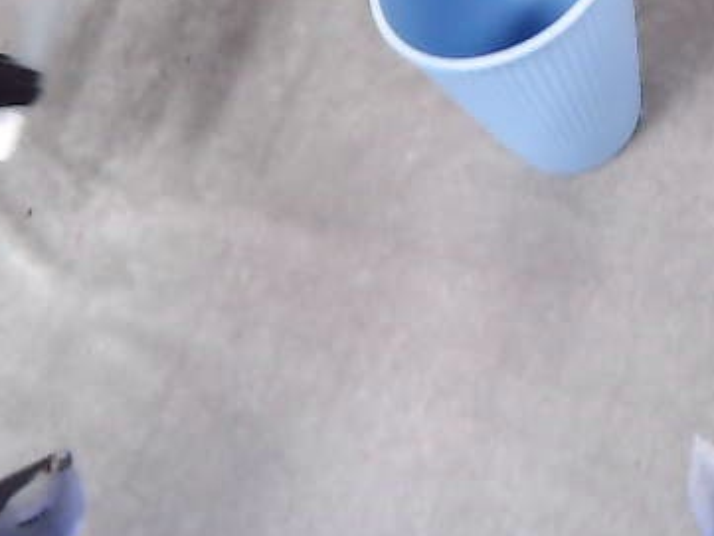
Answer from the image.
the surface at (x=527, y=93) z distance from camera: 29 cm
nearest to cam (the surface at (x=503, y=501)|the surface at (x=99, y=529)): the surface at (x=503, y=501)
the surface at (x=303, y=70) distance from the surface at (x=273, y=139): 4 cm
the surface at (x=103, y=446) / the surface at (x=277, y=232) distance: 13 cm
viewer distance to the surface at (x=277, y=232): 42 cm
